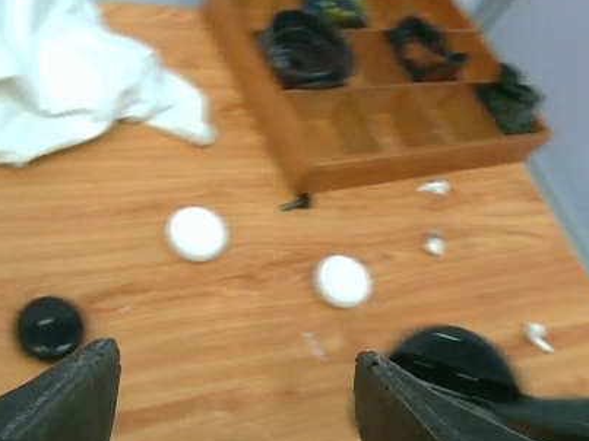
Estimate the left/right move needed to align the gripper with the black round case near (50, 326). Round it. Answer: left 5 in
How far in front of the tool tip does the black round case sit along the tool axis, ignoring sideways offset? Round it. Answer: 6 in
